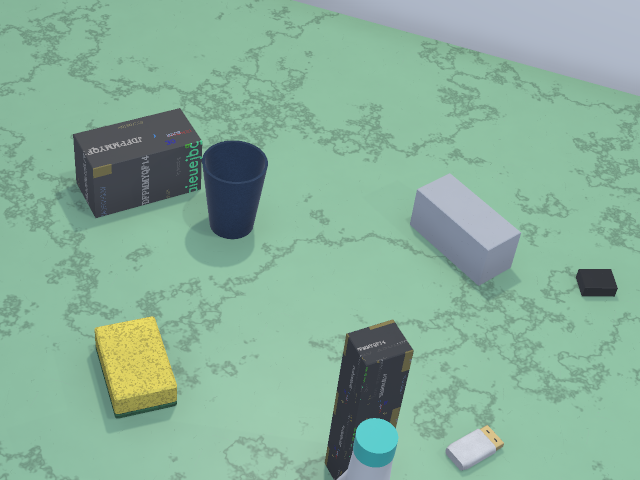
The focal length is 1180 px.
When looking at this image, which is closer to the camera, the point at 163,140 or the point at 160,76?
the point at 163,140

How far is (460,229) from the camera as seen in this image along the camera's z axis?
1.241m

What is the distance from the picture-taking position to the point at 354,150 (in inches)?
54.92

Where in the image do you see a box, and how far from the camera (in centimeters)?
(367, 387), 94.9 centimeters

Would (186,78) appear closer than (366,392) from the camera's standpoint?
No

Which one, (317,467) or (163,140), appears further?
(163,140)

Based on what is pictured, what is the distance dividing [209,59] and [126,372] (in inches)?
21.17

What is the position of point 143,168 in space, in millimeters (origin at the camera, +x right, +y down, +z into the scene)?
(-189, -76, 1257)

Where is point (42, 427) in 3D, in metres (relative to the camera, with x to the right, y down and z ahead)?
(-0.254, 0.172, 1.076)

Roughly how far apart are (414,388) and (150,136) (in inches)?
15.54

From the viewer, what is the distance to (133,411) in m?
1.091

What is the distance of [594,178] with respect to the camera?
1400 mm

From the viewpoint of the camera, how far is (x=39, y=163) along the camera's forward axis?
132.8cm

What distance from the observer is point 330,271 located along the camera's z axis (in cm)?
125.0

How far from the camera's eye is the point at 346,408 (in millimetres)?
990

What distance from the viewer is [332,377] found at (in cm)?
114.9

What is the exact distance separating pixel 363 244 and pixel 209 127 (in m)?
0.255

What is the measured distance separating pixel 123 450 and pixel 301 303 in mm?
251

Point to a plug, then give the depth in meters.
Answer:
(474, 447), 1.092 meters
